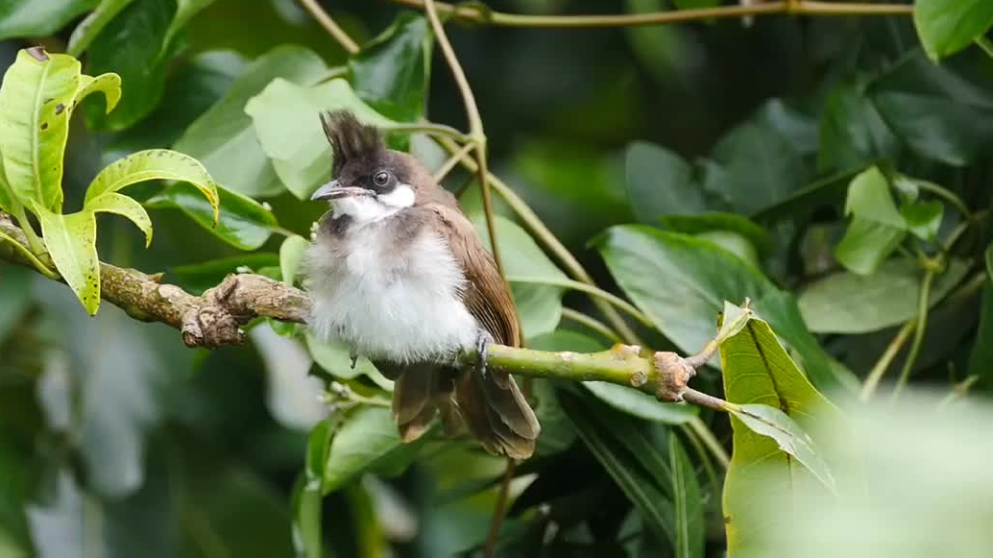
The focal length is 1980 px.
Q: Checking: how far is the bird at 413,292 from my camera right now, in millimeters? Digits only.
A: 787
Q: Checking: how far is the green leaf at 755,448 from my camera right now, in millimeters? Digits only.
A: 661
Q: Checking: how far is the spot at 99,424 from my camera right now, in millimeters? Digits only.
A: 1105
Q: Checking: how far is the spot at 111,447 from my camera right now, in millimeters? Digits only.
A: 1105
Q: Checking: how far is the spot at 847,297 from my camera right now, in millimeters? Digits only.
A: 870
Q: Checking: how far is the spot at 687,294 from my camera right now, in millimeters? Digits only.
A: 818
